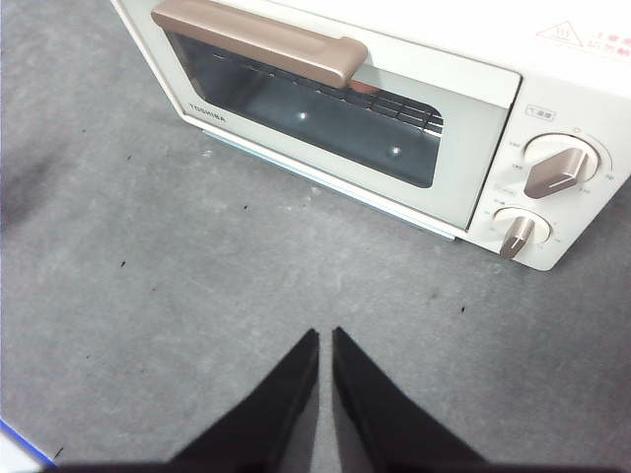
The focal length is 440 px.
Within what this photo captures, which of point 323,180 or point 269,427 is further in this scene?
point 323,180

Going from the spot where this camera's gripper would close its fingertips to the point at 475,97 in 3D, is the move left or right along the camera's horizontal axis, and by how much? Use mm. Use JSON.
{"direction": "right", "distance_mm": 78}

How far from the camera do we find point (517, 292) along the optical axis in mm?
358

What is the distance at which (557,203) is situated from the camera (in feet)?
0.863

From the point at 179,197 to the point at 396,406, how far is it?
0.393 meters

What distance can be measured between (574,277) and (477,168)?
152 millimetres

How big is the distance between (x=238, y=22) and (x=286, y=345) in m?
0.236

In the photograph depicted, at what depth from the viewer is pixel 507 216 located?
11.65 inches

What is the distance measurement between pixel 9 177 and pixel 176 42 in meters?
0.257

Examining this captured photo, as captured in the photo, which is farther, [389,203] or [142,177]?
[142,177]

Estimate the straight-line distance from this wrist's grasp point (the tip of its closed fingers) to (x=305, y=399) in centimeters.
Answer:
3.5

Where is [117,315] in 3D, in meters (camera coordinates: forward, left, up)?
(0.385, 0.177, -0.070)

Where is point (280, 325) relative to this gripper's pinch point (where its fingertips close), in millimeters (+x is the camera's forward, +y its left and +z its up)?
(243, 36, -45)

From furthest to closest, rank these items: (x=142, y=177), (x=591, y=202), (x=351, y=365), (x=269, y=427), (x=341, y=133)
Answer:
1. (x=142, y=177)
2. (x=341, y=133)
3. (x=591, y=202)
4. (x=351, y=365)
5. (x=269, y=427)

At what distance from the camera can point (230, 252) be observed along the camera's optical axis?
40.2cm

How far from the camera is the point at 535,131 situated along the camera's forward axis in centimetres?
22.8

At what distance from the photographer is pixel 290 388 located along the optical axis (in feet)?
0.284

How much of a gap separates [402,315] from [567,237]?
13.4 cm

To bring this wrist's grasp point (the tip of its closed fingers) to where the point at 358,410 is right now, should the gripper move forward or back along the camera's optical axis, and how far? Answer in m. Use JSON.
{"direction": "back", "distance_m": 0.044}

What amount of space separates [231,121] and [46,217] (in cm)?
20.9

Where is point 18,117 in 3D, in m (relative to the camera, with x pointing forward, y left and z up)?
(0.511, 0.350, 0.135)

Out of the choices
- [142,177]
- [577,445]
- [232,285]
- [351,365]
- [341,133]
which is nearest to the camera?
[351,365]

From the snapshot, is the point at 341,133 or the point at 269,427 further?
the point at 341,133

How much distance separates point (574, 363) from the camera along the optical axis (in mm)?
329

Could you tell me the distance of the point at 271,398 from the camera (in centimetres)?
8.3

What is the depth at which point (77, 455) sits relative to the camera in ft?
1.106

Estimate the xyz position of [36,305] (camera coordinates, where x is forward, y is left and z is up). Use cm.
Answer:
(39.8, 25.5, -6.3)
